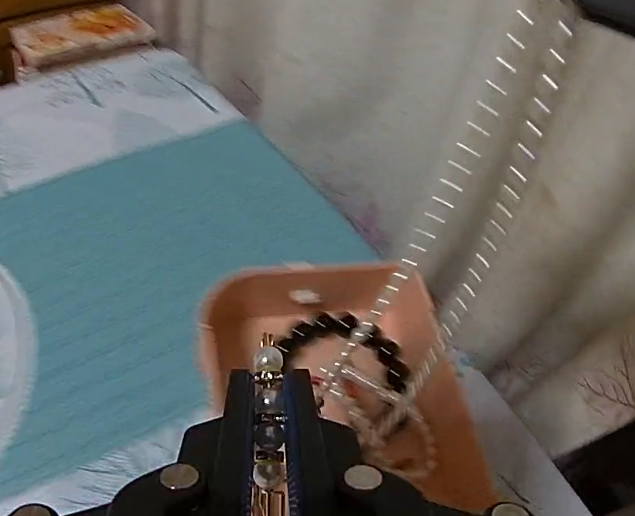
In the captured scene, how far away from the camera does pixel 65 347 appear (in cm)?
25.1

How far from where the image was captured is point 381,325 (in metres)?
0.31

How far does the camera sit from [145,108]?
1.395ft

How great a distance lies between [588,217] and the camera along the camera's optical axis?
25.2 centimetres

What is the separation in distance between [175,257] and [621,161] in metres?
0.29

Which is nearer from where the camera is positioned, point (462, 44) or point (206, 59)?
point (462, 44)

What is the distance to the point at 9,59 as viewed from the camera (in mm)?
835

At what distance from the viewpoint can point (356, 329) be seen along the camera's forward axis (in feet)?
0.96

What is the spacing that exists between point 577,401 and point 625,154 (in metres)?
0.18

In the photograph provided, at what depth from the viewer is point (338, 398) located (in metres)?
0.26

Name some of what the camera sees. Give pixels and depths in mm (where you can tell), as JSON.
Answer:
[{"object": "pink jewelry tray", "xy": [448, 436], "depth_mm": 243}, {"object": "black bead bracelet", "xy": [343, 322]}, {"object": "silver chain necklace", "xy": [486, 174]}, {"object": "pearl bead clip", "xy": [267, 429], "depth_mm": 113}]

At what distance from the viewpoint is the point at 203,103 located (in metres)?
0.45

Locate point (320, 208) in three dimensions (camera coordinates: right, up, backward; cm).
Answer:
(0.3, 3.9, -37.9)

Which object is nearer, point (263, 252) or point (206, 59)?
point (263, 252)

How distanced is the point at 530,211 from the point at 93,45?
0.75 m

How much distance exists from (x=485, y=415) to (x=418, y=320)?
0.08 m

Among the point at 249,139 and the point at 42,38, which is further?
the point at 42,38

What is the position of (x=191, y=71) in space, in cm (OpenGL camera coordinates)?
(-13.6, 20.8, -48.7)
